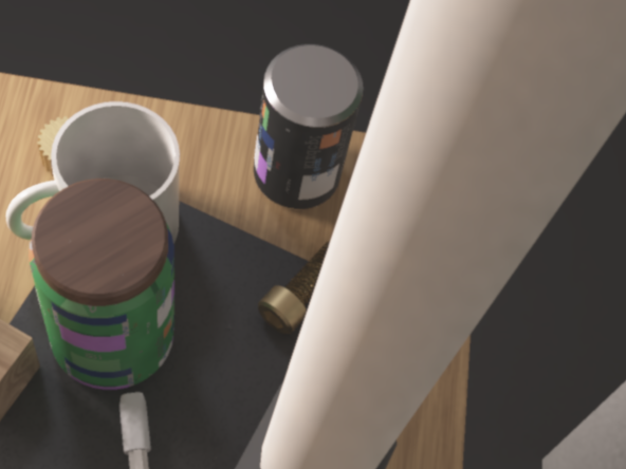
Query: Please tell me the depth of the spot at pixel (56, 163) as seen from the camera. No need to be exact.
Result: It's roughly 71 centimetres from the lens.
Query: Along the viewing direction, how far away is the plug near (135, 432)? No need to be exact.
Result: I'd say 73 centimetres.
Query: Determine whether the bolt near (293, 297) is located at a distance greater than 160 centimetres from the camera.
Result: Nope
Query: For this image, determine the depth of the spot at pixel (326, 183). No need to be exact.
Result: Depth: 80 centimetres.
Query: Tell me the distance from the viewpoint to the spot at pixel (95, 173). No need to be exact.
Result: It's 81 centimetres away.
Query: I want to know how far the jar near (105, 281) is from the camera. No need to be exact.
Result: 62 centimetres.
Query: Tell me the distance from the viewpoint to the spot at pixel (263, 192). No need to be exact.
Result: It's 82 centimetres away.
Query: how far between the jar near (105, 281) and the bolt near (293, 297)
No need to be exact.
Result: They're about 17 centimetres apart.
